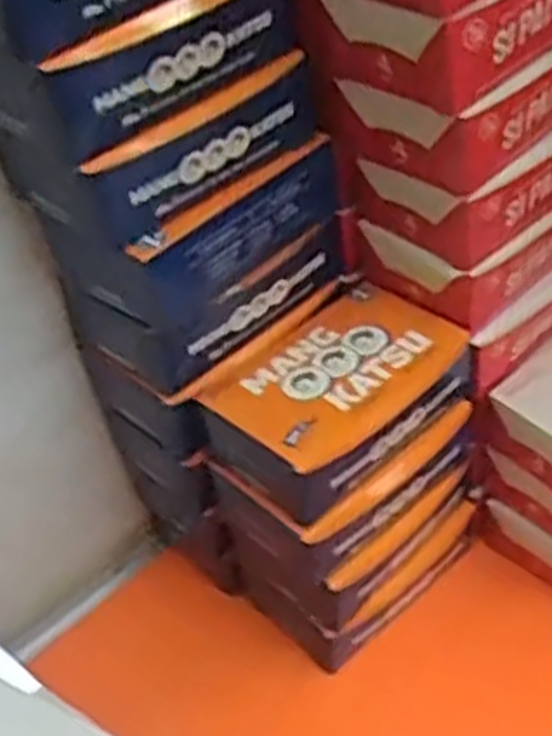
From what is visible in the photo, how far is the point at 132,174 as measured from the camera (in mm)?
592

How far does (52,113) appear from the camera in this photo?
1.805 feet

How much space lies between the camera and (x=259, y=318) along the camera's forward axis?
72.2 centimetres

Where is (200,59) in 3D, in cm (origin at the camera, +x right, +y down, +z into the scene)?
(-4.1, -17.9, 58.5)

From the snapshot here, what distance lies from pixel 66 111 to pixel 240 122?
121 mm

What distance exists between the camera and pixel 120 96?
1.844 feet

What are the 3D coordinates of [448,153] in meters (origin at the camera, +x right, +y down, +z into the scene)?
(0.113, -0.139, 0.627)

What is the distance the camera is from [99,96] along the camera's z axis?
554 millimetres

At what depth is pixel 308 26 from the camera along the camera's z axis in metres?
0.64

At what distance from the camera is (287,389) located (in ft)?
2.28

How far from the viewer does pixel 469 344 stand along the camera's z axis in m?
0.73

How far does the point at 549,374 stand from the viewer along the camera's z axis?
2.513 ft

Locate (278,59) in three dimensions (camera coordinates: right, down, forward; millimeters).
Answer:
(4, -195, 632)
